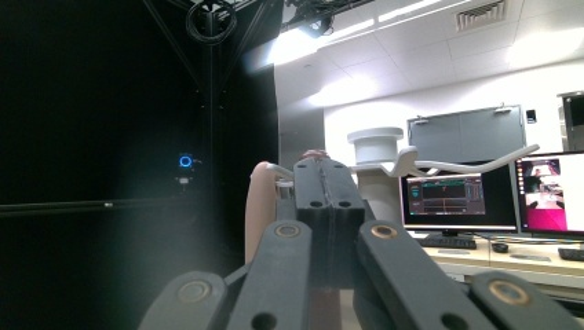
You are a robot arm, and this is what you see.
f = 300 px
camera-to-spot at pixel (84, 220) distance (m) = 1.16
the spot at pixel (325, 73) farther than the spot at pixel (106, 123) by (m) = 2.76
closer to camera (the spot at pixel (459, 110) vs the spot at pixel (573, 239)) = spot at pixel (573, 239)
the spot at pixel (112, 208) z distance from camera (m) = 1.24
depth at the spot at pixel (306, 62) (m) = 3.71
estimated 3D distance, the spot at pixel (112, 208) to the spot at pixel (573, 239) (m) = 1.97
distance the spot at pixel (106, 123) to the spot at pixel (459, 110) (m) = 4.23
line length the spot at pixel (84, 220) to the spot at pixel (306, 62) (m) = 3.11
